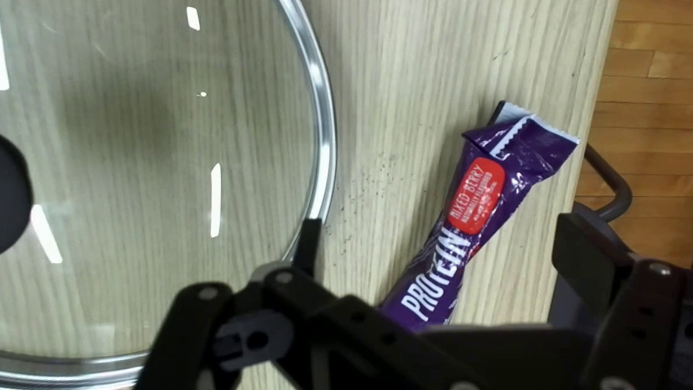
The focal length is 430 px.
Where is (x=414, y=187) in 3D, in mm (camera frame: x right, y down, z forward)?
(38, -4, 237)

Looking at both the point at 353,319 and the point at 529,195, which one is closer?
the point at 353,319

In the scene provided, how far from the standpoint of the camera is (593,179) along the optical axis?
1.085 meters

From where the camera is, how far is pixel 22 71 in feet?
0.648

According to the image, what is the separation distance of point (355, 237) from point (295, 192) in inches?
1.72

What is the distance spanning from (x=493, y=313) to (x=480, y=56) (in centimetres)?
16.2

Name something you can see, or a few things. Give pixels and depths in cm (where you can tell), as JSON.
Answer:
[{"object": "glass lid", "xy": [325, 130]}, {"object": "bar", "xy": [478, 195], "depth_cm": 20.7}]

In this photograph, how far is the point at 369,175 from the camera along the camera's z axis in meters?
0.232

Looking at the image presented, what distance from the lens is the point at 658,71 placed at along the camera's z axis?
98.3 cm

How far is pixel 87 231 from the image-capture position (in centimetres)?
22.8

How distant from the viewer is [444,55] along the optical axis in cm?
21.2

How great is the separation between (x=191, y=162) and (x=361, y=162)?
0.087 meters

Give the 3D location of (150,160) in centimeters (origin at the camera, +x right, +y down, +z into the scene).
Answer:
(-9.8, -1.7, 21.8)

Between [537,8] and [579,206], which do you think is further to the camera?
[579,206]

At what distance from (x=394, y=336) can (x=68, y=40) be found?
0.199 meters

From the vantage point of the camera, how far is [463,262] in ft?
0.701

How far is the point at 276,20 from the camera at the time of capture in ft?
0.652

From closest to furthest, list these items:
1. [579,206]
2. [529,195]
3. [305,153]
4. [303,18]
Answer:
[303,18], [305,153], [529,195], [579,206]
